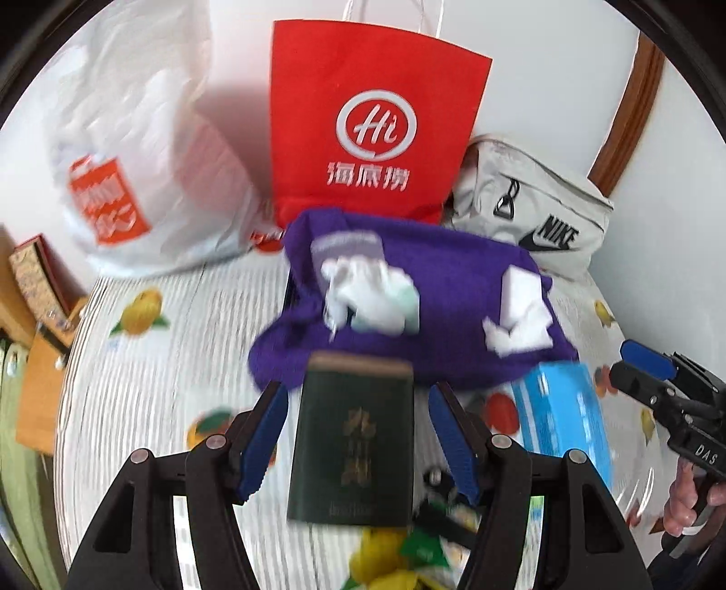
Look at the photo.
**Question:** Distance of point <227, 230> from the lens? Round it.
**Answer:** 28 cm

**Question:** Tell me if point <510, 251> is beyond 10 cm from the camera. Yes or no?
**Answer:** yes

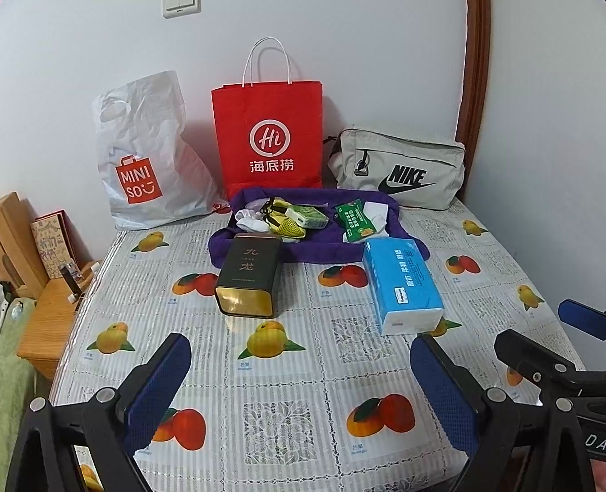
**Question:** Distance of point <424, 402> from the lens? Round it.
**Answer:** 28 cm

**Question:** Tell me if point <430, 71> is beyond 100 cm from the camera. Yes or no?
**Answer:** no

